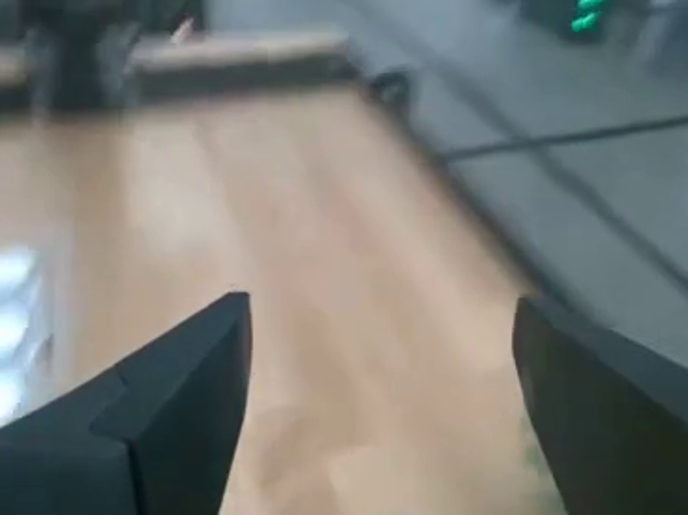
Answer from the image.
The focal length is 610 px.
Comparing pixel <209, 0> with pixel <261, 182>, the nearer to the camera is pixel <261, 182>.
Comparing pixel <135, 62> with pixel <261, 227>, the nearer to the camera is pixel <261, 227>.
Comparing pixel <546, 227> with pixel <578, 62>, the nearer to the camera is pixel <546, 227>.
